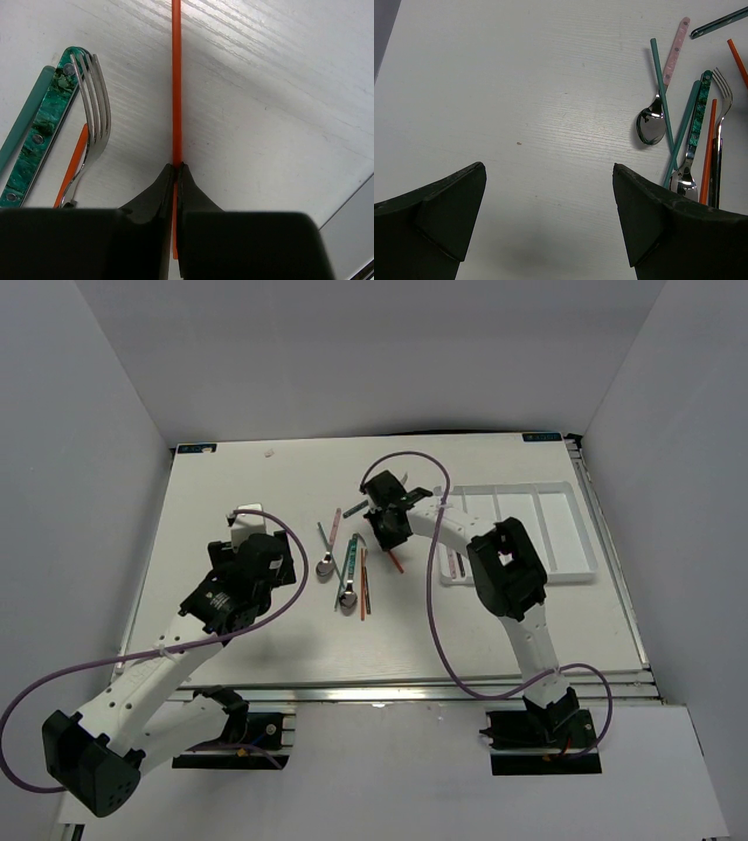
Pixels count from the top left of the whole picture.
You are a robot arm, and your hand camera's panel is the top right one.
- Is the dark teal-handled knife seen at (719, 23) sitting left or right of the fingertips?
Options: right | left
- right
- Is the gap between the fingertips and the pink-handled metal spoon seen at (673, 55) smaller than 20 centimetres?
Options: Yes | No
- No
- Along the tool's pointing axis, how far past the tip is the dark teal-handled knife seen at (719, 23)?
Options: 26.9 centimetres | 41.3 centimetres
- 26.9 centimetres
